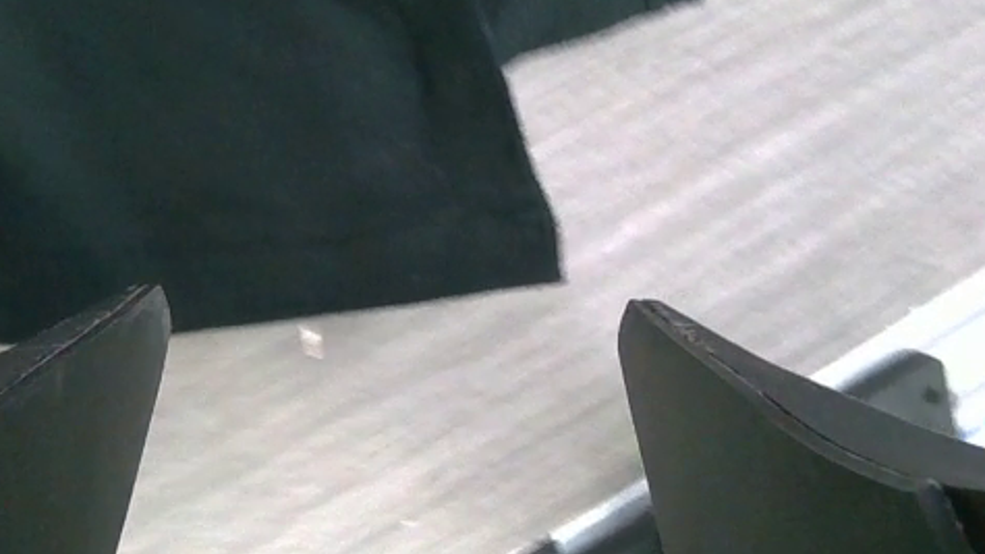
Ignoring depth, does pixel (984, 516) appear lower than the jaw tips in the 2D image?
Yes.
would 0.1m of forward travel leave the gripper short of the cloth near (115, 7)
No.
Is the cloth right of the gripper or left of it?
Left.
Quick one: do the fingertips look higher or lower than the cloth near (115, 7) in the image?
Lower.
